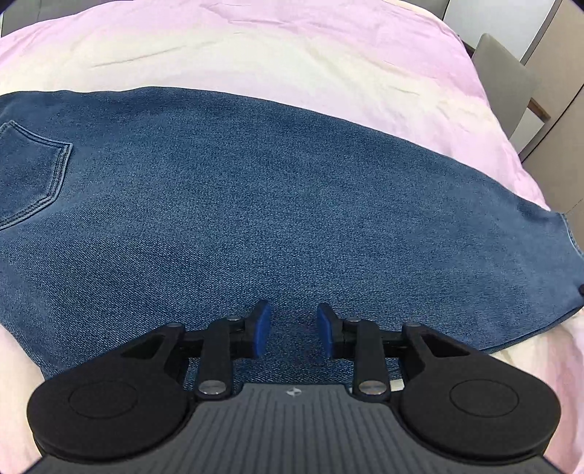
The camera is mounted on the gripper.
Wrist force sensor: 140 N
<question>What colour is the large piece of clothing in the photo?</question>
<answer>Dark blue</answer>
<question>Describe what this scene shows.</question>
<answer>A denim garment is spread out on a pale cloth with soft pink patches. The black gripper reaches in from the bottom edge, with two blue-tipped fingers near the fabric. Some grey furniture is partly visible in the background.</answer>
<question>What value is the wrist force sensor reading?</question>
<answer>The wrist force sensor reads 140 N.</answer>
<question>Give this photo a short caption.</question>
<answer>Robot gripper over denim on a pale cloth</answer>
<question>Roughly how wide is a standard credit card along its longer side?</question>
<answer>A standard credit card is about 8.6 centimetres along its longer side.</answer>
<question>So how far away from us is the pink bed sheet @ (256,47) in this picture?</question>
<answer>33.4 cm</answer>
